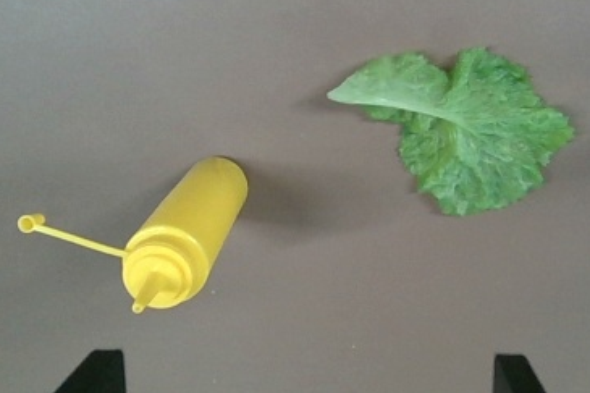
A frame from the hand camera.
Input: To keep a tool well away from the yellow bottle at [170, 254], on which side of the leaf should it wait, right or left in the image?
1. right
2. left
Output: 1
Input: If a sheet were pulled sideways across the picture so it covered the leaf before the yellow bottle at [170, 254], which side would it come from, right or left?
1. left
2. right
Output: 2
